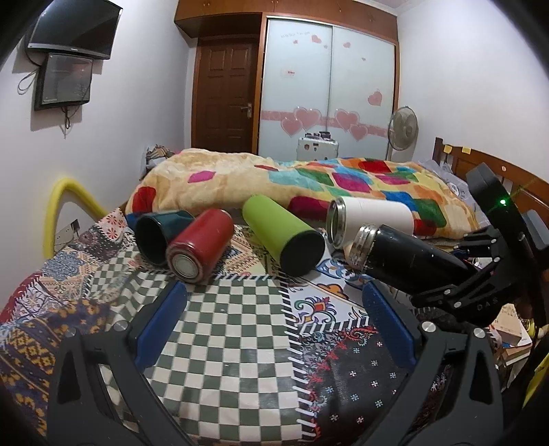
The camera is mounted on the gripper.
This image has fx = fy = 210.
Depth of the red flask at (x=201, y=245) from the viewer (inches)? The depth is 8.9 inches.
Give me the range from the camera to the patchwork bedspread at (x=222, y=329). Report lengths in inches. Roughly 7.1 inches from the viewpoint.
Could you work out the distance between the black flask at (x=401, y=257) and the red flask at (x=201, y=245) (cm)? Around 21.7 centimeters.
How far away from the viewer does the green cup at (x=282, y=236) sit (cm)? I'd estimate 25.1 centimeters.
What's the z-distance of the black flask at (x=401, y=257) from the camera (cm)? Looks like 18.6 centimeters.
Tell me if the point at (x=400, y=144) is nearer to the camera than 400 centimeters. Yes.
